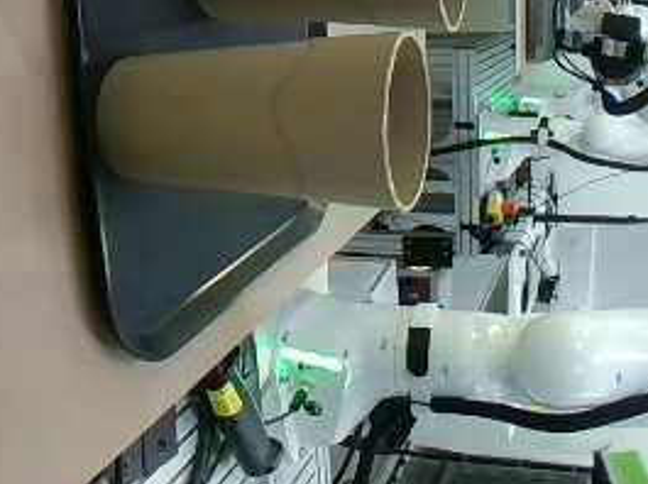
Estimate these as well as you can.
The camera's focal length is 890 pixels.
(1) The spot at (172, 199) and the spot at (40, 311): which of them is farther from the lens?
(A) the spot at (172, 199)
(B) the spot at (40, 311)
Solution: A
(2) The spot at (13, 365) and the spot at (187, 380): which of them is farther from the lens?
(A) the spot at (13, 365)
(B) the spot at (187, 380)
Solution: B
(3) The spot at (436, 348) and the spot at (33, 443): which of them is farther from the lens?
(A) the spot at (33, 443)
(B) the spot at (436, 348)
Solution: B
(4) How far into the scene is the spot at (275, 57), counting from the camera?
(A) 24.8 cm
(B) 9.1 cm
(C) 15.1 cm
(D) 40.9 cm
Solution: D
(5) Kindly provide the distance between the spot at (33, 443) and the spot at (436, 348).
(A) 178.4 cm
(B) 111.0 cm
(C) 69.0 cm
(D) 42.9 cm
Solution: C
